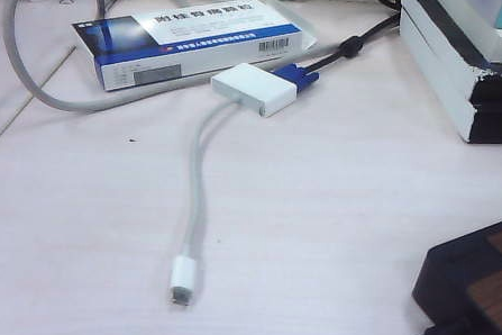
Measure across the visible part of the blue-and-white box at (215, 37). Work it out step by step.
Actual span ≈ 19.8 cm
Edge pixels: (87, 58), (299, 24)
Span in pixels = √((299 - 87)² + (58 - 24)²) = 215 px
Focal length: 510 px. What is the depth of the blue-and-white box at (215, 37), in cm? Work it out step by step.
Distance = focal length × actual span / span in pixels = 510 × 19.8 / 215 = 47.0 cm
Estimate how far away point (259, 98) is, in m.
0.39
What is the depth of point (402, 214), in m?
0.32
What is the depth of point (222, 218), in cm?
30.2
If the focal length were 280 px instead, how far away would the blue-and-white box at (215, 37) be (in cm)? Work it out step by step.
Distance = focal length × actual span / span in pixels = 280 × 19.8 / 215 = 25.8 cm
